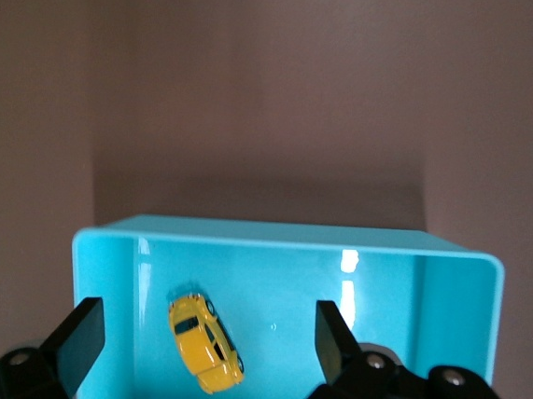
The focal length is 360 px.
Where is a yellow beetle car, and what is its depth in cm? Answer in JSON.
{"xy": [206, 348], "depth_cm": 35.5}
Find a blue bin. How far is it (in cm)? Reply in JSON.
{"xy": [413, 294], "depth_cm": 36.3}
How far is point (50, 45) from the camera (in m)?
0.372
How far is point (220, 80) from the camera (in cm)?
36.0
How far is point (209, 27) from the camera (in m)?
0.355
